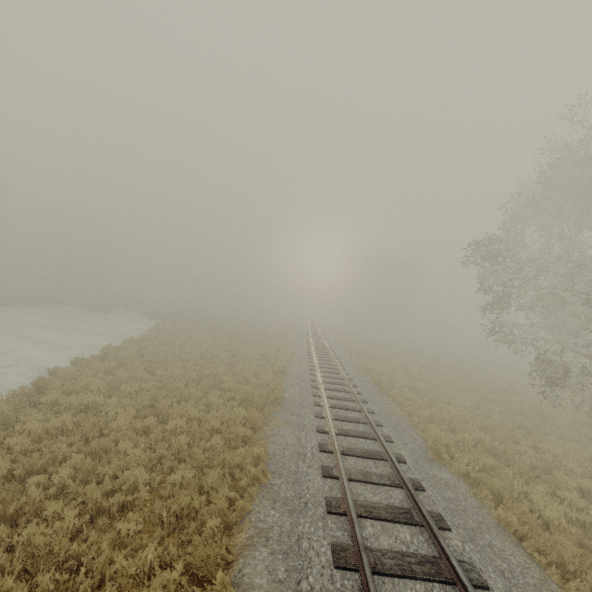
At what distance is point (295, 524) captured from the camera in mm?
5805

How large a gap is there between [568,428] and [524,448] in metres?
5.85

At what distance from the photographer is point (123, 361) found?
16.7m

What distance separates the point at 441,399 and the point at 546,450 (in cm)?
586

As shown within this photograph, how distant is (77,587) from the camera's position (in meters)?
4.52

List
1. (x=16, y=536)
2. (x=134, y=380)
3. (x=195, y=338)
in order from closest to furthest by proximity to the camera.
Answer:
(x=16, y=536) < (x=134, y=380) < (x=195, y=338)

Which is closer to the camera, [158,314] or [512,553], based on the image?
[512,553]

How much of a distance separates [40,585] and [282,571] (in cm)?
346

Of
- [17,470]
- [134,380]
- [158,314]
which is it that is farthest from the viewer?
[158,314]

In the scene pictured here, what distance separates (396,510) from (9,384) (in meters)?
15.4

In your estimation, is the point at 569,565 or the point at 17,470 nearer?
the point at 569,565

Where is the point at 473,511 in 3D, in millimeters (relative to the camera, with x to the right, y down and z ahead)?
(4114, 5017, 6875)

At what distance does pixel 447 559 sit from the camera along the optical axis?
201 inches

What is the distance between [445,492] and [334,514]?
3427 millimetres

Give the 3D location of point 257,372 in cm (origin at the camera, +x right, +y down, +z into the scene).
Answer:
(-226, 448, 1739)

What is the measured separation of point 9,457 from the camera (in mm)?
7242

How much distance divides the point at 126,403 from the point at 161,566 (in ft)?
22.5

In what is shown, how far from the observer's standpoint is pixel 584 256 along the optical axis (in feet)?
60.0

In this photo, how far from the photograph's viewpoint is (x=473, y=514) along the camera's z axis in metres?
6.78

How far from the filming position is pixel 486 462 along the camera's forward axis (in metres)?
9.48

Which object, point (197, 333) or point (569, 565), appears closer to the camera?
point (569, 565)

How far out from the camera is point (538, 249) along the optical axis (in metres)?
20.7
